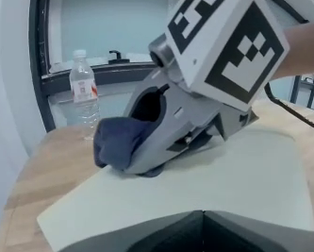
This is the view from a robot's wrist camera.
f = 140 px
> How far is the cloth seen at (115, 143) from me, looking through this camera? Round it.
About 6 inches
> Report the depth value at the board seen at (203, 191). Round it.
About 5 inches
> Of the spot at pixel (139, 70) and the spot at pixel (217, 40), which is a longer way from the camera?
The spot at pixel (139, 70)
> I need to know which of the spot at pixel (100, 110) and the spot at pixel (128, 196) is farther from the camera.
The spot at pixel (100, 110)
